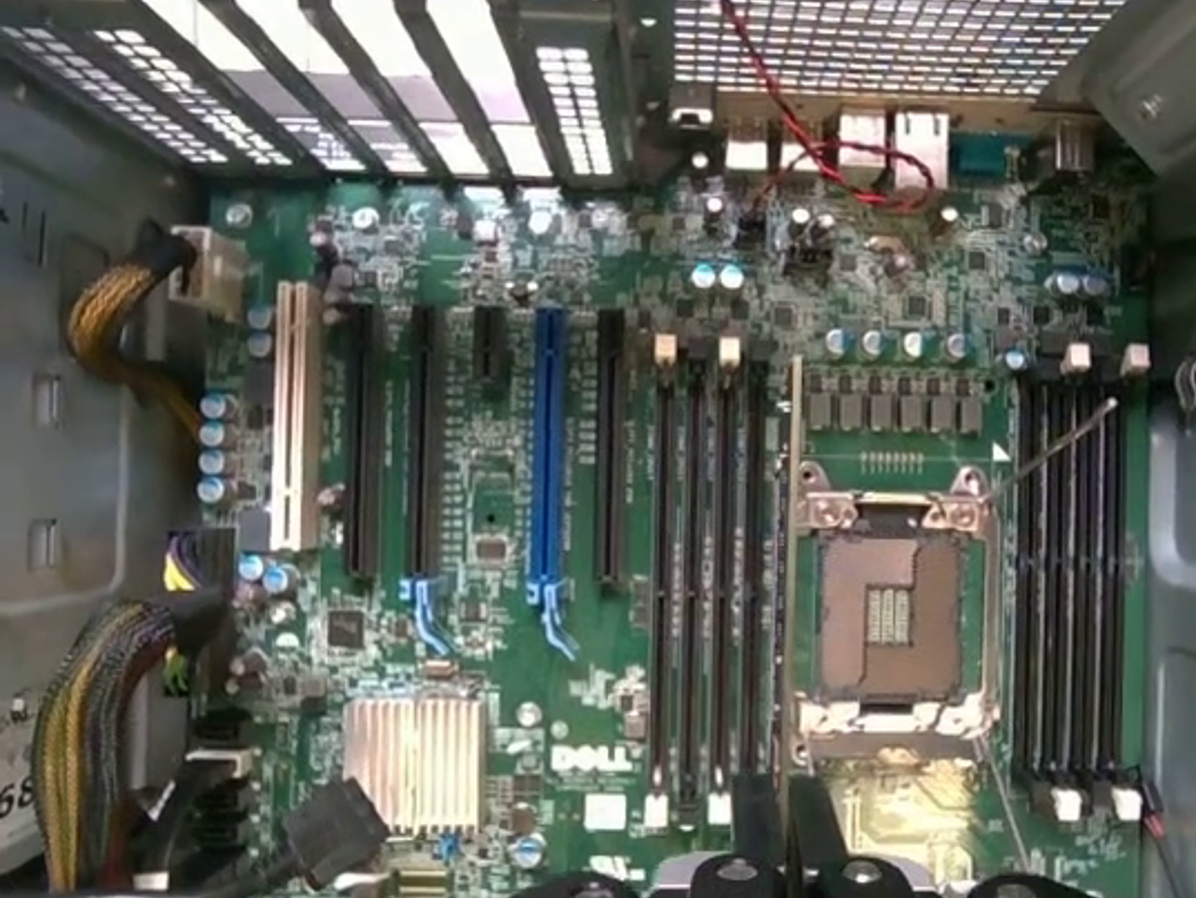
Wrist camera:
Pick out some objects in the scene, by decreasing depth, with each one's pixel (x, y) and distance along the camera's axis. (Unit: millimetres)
- silver heatsink: [419, 763]; 287 mm
- black cable connector: [201, 618]; 232 mm
- yellow black cable bundle: [99, 317]; 224 mm

